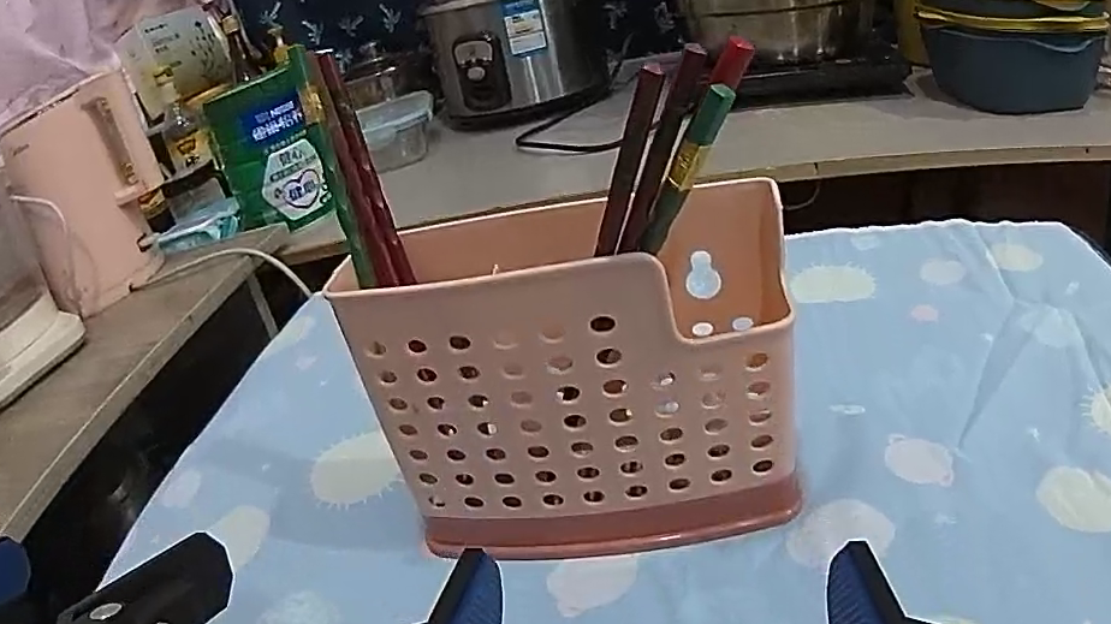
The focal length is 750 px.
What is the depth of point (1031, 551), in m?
0.294
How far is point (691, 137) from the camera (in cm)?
22.7
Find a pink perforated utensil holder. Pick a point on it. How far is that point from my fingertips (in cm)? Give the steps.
Where the fingertips would meet: at (671, 585), depth ≈ 12.9 cm
Pink perforated utensil holder: at (563, 404), depth ≈ 29.7 cm
Ahead = object depth - fingertip depth = 29.7 - 12.9 = 16.8 cm
Right of the fingertips ≈ -4.2 cm
Down from the fingertips ≈ -2.7 cm
Total distance = √(ahead² + right² + down²) = √(16.8² + (-4.2)² + (-2.7)²) = 17.5 cm
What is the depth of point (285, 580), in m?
0.344
